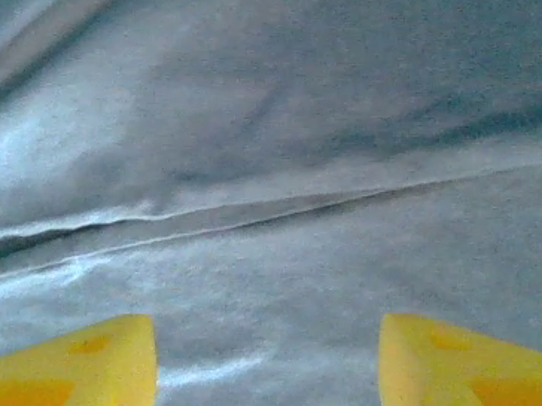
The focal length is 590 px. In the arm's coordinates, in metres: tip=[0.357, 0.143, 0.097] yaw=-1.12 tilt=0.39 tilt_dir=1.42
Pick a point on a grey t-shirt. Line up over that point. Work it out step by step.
Grey t-shirt: pixel (300, 61)
Spot straight below the gripper: (356, 177)
Offset right in the image ~ -0.017 m
Offset up in the image ~ 0.033 m
Image right, in the arm's axes = (cos(yaw), sin(yaw)) = (cos(-1.12), sin(-1.12)) = (0.436, -0.900)
Image up, in the arm's axes = (-sin(yaw), cos(yaw)) = (0.900, 0.436)
Move = offset right * image right + offset up * image up = -0.017 * (0.436, -0.900) + 0.033 * (0.900, 0.436) = (0.022, 0.030) m
Goal = tip + move = (0.357, 0.143) + (0.022, 0.030) = (0.379, 0.173) m
Length of the move = sqrt(0.022**2 + 0.030**2) = 0.037 m
Already lined up (within 0.02 m)? 0.037 >= 0.02, so no
